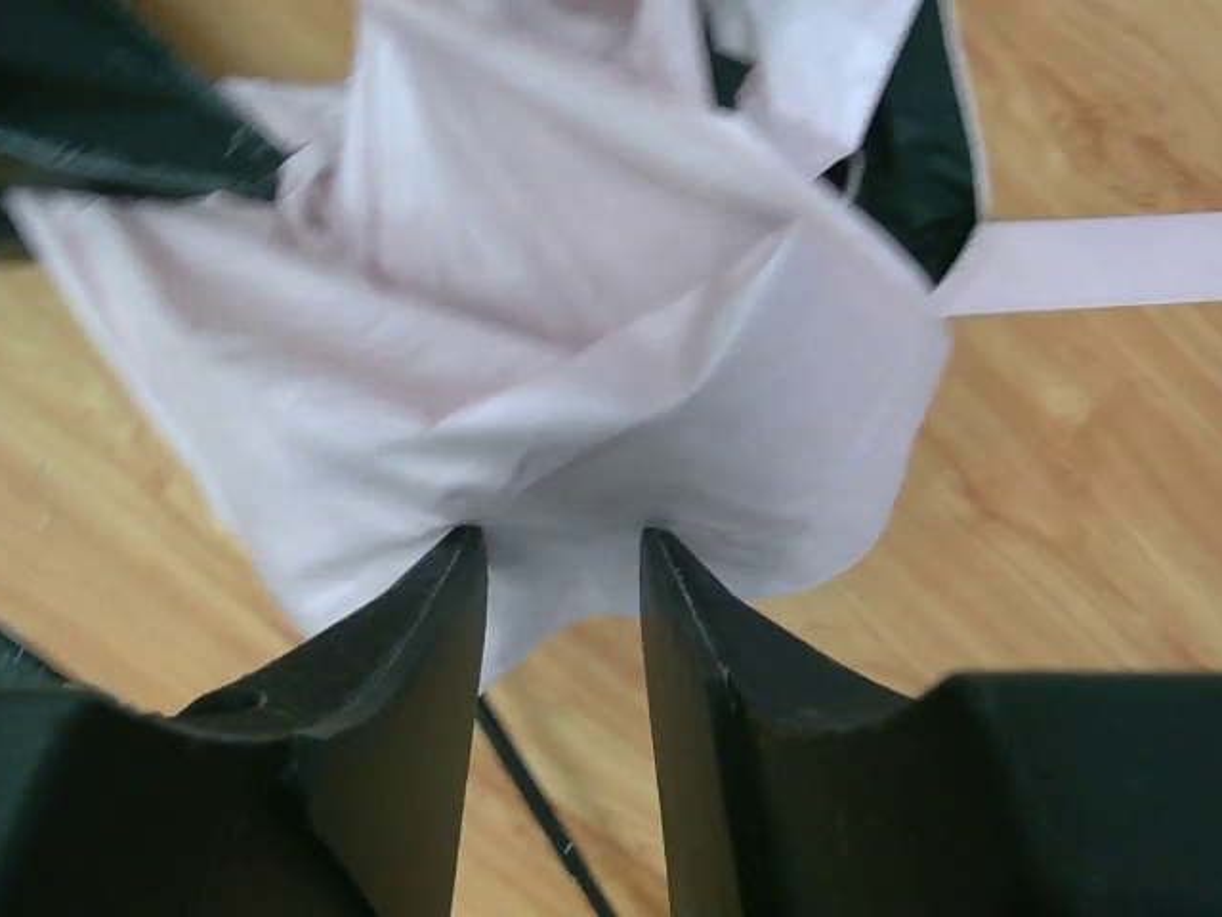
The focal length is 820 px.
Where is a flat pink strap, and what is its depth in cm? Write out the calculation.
Location: (1156, 258)
Edges: (1156, 216), (1160, 303)
Size in the image = √((1160 - 1156)² + (303 - 216)²) = 87 px
Actual size ≈ 2.9 cm
Depth = focal length · actual size / size in the image = 820 · 2.9 / 87 = 27.3 cm
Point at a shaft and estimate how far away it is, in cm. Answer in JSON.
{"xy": [539, 809], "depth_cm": 29.2}
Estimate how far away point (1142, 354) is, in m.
0.280
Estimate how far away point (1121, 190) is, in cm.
27.1
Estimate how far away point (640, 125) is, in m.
0.192
